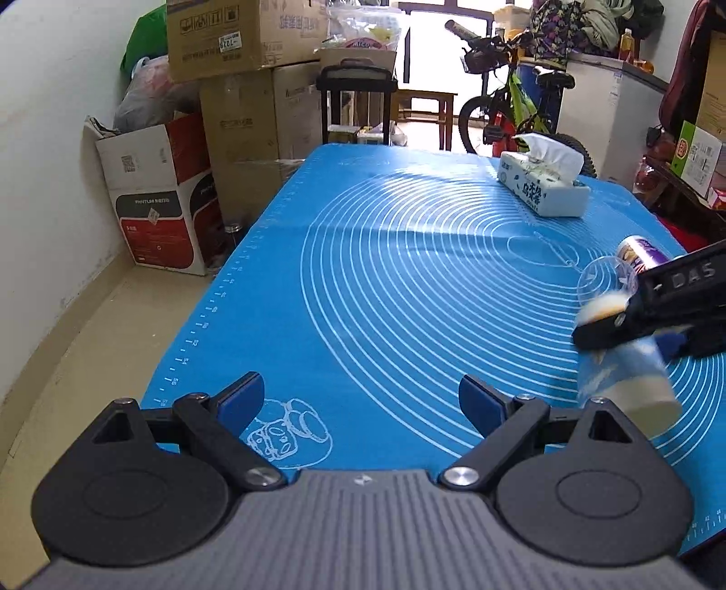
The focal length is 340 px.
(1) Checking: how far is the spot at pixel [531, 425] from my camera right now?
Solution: 7.9 cm.
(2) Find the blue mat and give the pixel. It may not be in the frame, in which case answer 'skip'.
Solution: [386, 295]
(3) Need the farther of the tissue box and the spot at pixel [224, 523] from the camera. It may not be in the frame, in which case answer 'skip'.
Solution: The tissue box.
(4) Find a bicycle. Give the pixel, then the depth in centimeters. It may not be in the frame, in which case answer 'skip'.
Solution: [504, 108], 127.7 cm
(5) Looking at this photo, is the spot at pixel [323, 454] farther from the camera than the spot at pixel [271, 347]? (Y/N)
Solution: N.
